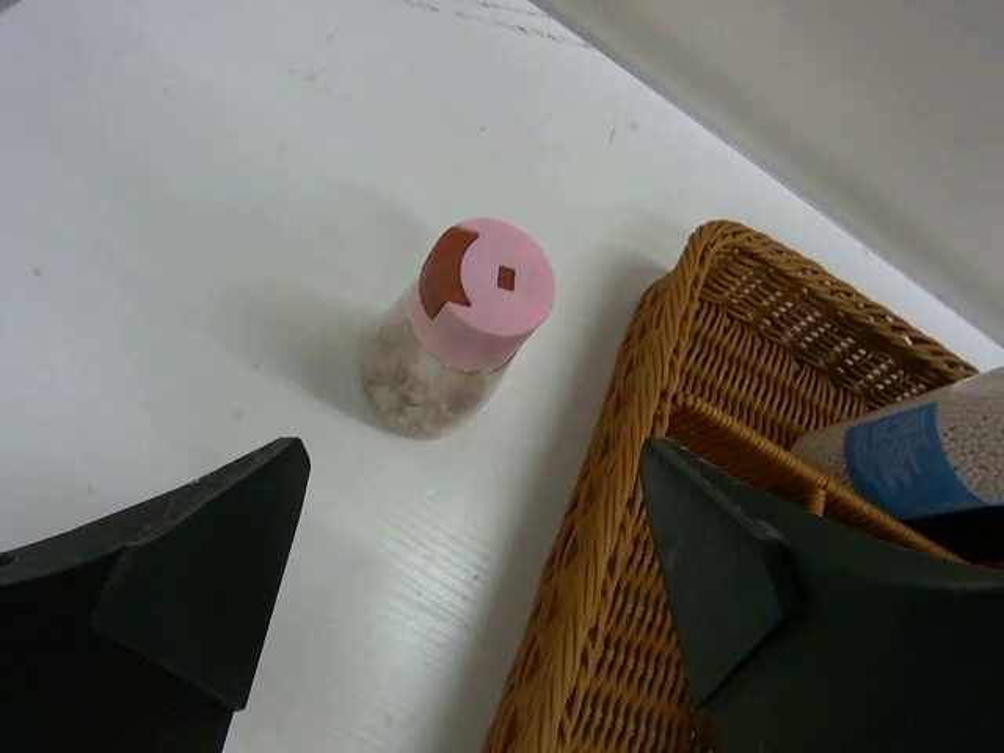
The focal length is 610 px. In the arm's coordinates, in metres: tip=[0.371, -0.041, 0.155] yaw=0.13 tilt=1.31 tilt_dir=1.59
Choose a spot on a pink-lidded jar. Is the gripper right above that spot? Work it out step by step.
Pink-lidded jar: pixel (436, 356)
Going straight down, the gripper lands at: (360, 541)
Error right in the image ~ 0.010 m
Error up in the image ~ 0.057 m
Image right, in the arm's axes = (cos(yaw), sin(yaw)) = (cos(0.13), sin(0.13)) = (0.992, 0.130)
Image up, in the arm's axes = (-sin(yaw), cos(yaw)) = (-0.130, 0.992)
Move = error right * image right + error up * image up = 0.010 * (0.992, 0.130) + 0.057 * (-0.130, 0.992) = (0.003, 0.058) m
New position = tip + move = (0.371, -0.041) + (0.003, 0.058) = (0.374, 0.017) m
Length of the move = sqrt(0.003**2 + 0.058**2) = 0.058 m
Lined up (within 0.02 m)? 0.058 >= 0.02, so no
